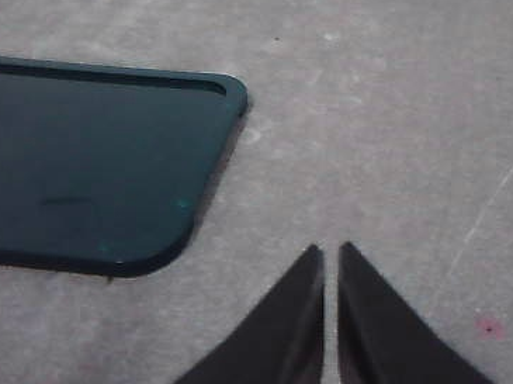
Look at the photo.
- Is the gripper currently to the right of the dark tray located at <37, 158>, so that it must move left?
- yes
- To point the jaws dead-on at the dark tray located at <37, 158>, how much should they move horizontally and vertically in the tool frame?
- left by 15.2 cm; down by 7.0 cm
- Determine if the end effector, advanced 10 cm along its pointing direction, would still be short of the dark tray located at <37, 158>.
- yes
